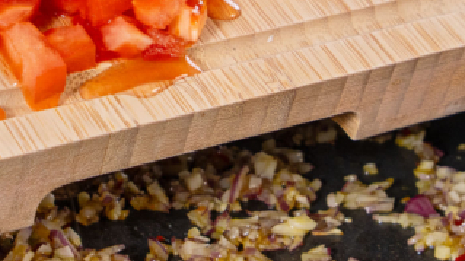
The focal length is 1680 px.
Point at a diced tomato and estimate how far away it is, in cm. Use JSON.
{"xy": [34, 64], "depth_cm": 36.9}
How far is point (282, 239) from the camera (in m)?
0.414
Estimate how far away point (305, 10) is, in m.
0.399
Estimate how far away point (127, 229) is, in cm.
41.7
